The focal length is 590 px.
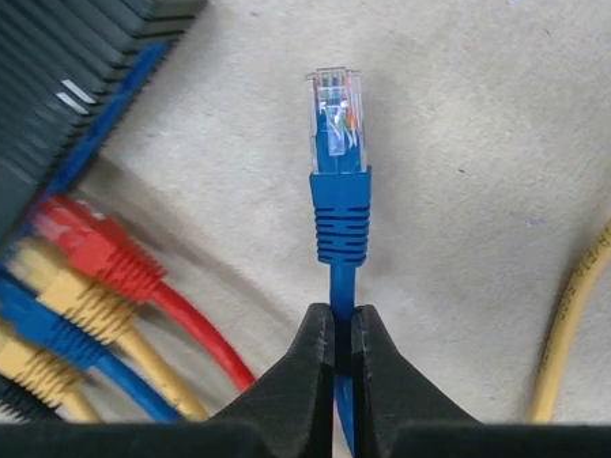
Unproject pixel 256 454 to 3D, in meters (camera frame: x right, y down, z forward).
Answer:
(-0.003, 0.013, 0.033)

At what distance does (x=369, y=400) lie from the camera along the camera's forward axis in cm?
8.5

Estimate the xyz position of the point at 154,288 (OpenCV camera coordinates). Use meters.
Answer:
(-0.039, 0.016, 0.159)

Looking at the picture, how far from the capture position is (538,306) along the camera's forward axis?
0.16 m

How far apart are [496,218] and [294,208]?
5.3 cm

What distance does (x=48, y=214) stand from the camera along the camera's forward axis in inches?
5.77

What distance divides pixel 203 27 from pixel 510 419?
14.2 cm

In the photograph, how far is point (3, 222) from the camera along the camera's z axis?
138 millimetres

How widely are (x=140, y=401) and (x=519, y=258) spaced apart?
0.11 meters

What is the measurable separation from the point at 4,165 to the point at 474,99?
0.350 ft

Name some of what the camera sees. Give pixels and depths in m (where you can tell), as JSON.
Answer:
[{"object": "worktop", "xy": [525, 124], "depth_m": 0.142}, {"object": "blue cable", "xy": [343, 284]}]

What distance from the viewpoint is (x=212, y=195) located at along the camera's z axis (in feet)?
0.53

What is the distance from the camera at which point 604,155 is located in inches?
5.58

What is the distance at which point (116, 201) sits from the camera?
0.17 m

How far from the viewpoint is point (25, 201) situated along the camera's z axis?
137mm

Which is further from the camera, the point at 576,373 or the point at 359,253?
the point at 576,373
